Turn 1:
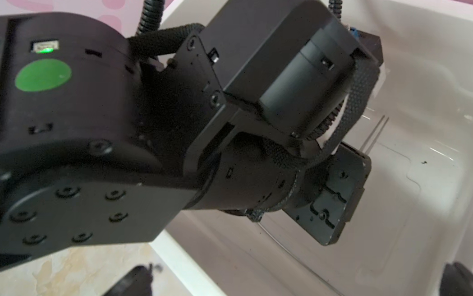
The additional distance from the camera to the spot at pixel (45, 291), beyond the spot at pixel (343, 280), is 17.0 cm.
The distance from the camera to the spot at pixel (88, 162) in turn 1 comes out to 10.6 cm.
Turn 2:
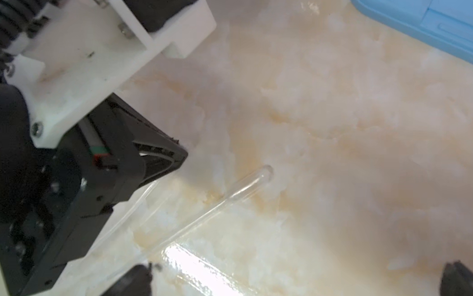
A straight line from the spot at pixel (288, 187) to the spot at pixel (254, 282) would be 6.3 cm long.
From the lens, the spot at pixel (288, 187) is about 21.9 cm away.
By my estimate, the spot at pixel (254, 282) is 21.9 cm from the camera.
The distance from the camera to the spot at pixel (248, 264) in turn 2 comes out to 22.2 cm.
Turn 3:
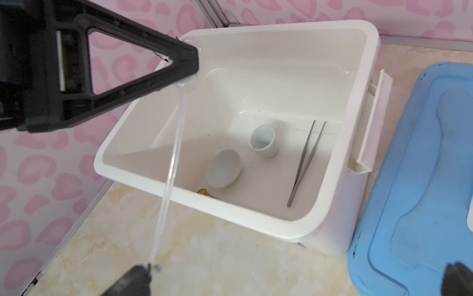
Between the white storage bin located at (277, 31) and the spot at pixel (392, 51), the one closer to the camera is the white storage bin located at (277, 31).
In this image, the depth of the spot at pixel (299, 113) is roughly 50.3 cm.
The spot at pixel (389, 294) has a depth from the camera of 31.8 cm.
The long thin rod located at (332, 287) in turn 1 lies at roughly 30.5 cm from the camera.
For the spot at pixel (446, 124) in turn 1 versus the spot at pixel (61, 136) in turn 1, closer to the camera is the spot at pixel (61, 136) in turn 1.
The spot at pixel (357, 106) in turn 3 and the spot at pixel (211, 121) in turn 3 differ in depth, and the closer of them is the spot at pixel (357, 106) in turn 3.
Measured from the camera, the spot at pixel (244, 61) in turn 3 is 47.1 cm away.
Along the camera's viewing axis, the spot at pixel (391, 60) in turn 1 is 24.9 cm out.
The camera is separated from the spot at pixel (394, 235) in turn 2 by 18.8 cm.
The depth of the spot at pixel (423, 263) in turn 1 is 27.1 cm.
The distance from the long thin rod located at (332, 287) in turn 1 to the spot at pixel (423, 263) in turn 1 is 9.1 cm.
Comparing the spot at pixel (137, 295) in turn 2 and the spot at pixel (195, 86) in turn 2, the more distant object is the spot at pixel (195, 86) in turn 2.
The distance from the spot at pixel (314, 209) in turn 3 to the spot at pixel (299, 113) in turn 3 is 28.6 cm.
